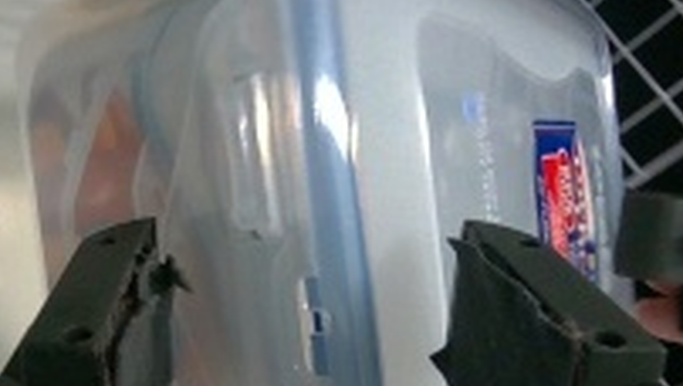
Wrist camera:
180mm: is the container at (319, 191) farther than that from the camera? no
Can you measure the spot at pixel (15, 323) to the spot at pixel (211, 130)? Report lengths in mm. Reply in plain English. Just about 80mm.
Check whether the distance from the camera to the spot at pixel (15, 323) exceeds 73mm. yes
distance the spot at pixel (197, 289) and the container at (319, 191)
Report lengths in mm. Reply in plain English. That's roughly 22mm.
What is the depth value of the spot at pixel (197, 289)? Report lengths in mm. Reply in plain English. Roughly 97mm from the viewpoint.
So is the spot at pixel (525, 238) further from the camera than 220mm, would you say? no
